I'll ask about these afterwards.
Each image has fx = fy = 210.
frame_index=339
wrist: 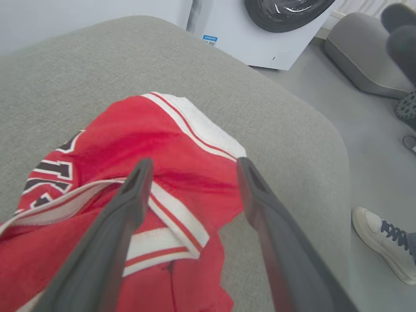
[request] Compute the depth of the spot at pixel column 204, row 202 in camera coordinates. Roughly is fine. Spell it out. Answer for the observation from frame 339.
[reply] One hundred seventy-three millimetres
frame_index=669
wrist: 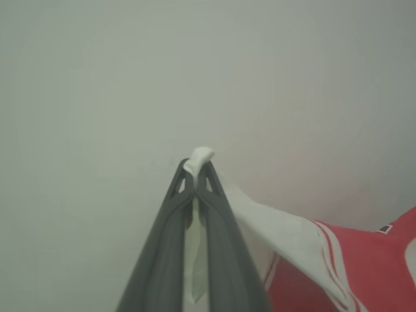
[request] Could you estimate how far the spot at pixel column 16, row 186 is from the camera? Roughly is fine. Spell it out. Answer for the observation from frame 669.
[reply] Two hundred sixty-one millimetres
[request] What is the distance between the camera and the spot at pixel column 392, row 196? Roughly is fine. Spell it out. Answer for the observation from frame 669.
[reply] Three hundred seventy-four millimetres
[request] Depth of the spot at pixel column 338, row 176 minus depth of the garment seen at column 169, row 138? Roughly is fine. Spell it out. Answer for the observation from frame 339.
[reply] One hundred thirty-five millimetres
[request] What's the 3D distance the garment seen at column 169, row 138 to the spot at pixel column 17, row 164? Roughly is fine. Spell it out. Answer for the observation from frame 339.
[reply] One hundred twenty-seven millimetres
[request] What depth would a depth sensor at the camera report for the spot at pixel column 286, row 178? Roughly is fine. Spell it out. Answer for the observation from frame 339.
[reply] Two hundred seventy-four millimetres
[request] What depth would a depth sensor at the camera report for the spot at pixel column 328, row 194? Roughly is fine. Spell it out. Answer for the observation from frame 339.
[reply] Two hundred ninety millimetres
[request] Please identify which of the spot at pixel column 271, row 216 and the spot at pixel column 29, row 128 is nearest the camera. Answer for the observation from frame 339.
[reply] The spot at pixel column 271, row 216
